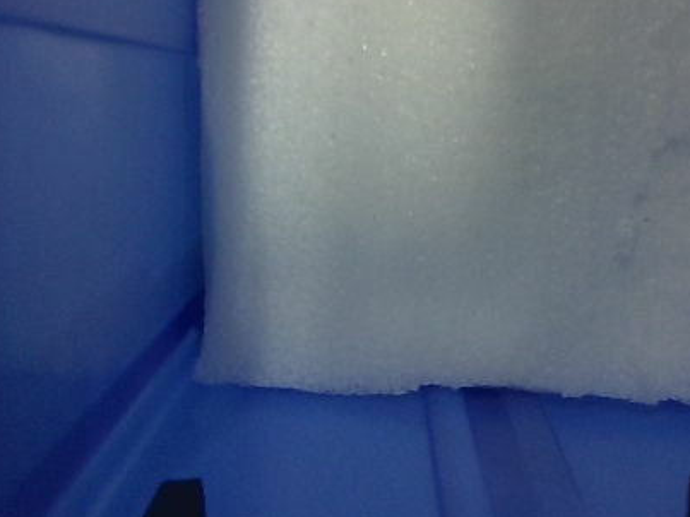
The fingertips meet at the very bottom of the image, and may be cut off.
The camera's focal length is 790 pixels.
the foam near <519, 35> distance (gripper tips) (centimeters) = 11.6
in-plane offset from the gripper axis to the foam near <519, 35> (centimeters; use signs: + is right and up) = [2.4, 9.8]
